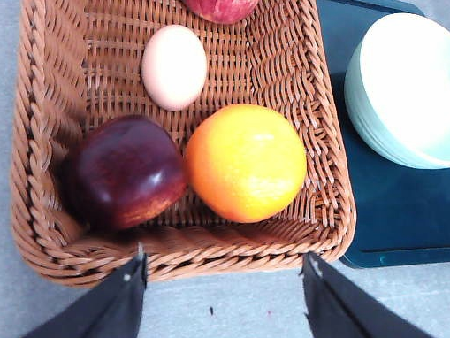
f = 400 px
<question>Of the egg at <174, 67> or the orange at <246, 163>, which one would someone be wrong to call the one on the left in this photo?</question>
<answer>the orange</answer>
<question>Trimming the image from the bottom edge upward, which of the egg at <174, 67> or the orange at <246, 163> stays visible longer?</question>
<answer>the egg</answer>
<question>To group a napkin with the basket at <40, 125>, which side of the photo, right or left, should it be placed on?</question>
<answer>left</answer>
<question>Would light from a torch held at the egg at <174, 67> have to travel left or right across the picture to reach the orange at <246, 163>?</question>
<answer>right</answer>
